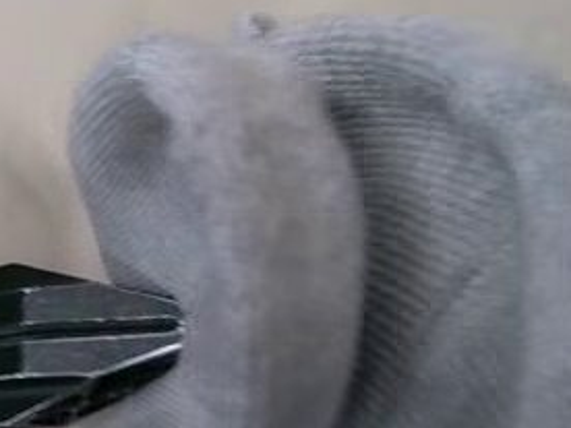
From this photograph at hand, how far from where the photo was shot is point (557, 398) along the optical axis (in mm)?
69

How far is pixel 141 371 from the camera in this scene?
0.11 m

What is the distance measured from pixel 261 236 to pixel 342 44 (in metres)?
0.03

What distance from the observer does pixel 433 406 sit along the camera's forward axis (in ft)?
0.27

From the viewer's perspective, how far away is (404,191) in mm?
86

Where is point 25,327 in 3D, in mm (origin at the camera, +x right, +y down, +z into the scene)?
(-44, 19, 132)

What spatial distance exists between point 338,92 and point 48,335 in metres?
0.07

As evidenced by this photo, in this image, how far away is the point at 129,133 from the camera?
99mm

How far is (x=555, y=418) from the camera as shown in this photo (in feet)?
0.23

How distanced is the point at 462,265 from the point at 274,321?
2.0 cm

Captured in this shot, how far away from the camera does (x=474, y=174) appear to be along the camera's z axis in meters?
0.08

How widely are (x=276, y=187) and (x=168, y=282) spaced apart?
0.04m

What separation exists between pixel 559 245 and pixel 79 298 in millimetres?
75

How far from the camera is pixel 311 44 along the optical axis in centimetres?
9.4

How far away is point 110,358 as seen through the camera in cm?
11.4

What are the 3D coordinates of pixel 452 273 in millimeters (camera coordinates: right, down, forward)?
(16, 6, 83)

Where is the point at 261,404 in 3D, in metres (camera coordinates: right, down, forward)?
(-0.002, 0.018, 0.078)
